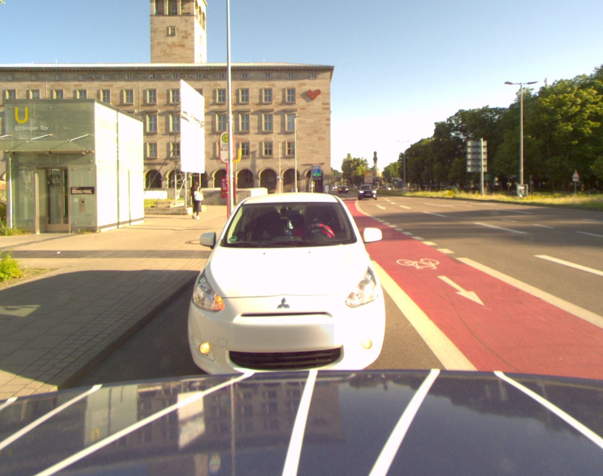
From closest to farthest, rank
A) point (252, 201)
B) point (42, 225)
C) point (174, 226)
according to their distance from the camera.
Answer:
point (42, 225) < point (174, 226) < point (252, 201)

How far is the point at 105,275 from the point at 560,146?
6812cm

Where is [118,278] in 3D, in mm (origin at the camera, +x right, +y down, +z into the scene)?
(-3219, 679, 6638)

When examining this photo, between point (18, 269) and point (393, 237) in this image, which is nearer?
point (18, 269)

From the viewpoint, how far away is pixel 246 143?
6041 centimetres

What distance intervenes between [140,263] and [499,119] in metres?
77.4

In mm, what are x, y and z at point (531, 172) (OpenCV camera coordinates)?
(38316, -10903, 57519)

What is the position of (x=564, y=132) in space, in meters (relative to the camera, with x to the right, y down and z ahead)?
(36.34, -14.56, 46.89)

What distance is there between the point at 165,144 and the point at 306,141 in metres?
21.6

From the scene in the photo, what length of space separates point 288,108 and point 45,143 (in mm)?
46009

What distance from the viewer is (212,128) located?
2145 inches

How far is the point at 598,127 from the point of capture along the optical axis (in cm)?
5097

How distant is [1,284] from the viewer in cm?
591

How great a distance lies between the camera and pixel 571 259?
7.29 metres

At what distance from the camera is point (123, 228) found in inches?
525

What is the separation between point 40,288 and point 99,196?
20.9 ft

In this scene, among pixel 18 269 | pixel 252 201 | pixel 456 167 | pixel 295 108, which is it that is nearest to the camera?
pixel 18 269

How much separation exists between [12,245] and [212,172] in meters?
46.8

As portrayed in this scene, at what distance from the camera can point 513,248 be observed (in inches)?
349

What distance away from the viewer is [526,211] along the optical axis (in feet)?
58.0

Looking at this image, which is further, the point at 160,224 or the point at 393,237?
the point at 160,224

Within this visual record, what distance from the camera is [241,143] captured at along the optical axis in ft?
179
